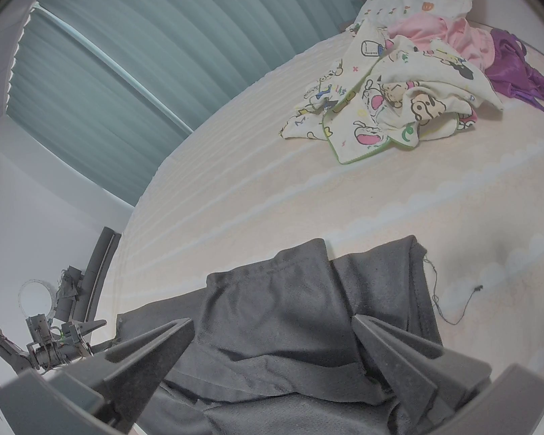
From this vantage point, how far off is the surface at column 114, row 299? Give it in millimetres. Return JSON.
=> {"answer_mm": 449}
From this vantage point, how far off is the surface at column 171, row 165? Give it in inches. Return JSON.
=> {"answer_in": 36}
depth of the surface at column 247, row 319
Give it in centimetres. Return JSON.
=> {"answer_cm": 14}
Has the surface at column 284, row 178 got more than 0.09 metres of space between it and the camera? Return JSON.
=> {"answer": true}
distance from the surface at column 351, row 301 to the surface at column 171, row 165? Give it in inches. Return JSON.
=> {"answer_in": 43}
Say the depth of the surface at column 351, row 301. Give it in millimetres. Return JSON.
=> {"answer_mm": 108}
